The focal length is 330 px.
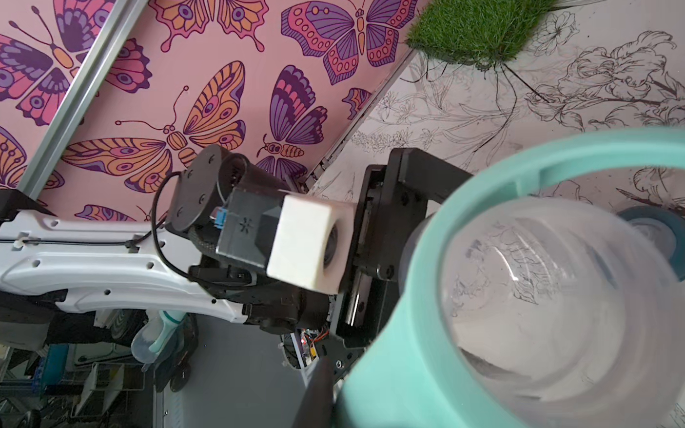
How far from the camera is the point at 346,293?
18.4 centimetres

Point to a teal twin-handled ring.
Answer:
(397, 359)

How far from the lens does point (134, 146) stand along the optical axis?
1.923ft

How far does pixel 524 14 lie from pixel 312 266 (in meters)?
0.472

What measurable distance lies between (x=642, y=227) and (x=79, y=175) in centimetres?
78.1

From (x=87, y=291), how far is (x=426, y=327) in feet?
1.276

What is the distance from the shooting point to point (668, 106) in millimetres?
314

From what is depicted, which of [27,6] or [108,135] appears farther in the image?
[108,135]

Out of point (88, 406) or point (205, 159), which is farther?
point (88, 406)

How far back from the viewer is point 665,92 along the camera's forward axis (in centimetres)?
31.9

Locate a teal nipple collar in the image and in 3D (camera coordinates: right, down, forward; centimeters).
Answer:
(674, 241), at (27.6, 2.1, 26.8)

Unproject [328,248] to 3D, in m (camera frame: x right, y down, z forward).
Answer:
(-0.005, 0.011, 0.121)

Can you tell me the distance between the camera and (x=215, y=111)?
60.3 cm

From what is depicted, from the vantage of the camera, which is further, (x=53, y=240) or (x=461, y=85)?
(x=461, y=85)

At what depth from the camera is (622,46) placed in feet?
1.172

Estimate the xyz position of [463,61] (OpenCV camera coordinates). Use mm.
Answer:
(192, -227, 502)

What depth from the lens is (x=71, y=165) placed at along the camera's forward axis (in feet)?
1.856

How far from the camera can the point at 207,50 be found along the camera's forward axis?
537mm

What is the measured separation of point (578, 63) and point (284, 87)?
0.470m
